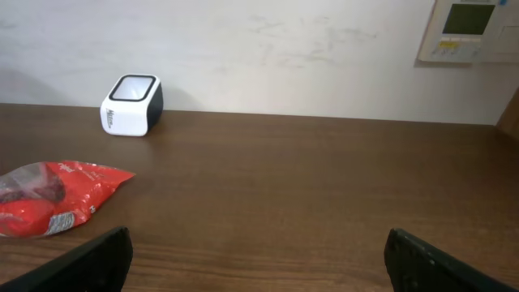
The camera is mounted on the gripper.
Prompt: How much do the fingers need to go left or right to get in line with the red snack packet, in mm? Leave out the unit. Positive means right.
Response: -241

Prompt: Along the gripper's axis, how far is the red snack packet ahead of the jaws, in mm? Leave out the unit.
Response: 183

